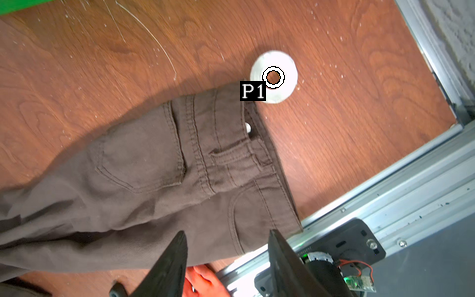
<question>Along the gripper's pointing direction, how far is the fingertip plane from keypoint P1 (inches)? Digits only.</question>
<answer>6.6</answer>
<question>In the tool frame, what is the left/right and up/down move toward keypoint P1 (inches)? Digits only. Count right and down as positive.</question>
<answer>[+2.1, -2.6]</answer>
